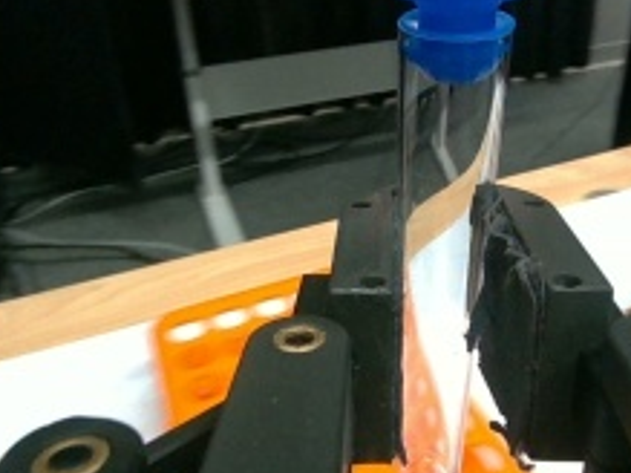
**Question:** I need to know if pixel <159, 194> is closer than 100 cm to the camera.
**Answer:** no

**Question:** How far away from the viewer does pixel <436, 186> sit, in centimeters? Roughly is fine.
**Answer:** It's about 7 cm away.

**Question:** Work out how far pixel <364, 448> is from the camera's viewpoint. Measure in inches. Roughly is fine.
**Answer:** About 3 in from the camera.

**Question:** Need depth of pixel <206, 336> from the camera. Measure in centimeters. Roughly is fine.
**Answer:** About 33 cm from the camera.

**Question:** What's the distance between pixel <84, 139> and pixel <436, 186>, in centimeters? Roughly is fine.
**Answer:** I'd say 180 cm.

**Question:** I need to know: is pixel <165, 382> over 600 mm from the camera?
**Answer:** no

